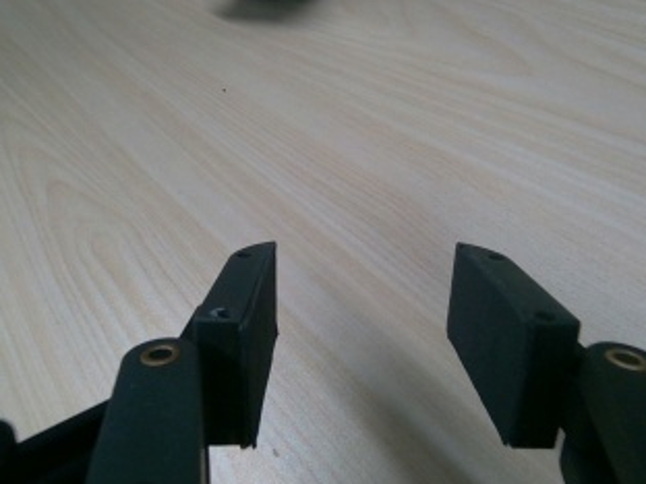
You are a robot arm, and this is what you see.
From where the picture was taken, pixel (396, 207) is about 16.0 cm away.
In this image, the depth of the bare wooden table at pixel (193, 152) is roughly 20.3 cm.
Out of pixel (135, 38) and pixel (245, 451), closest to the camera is pixel (245, 451).
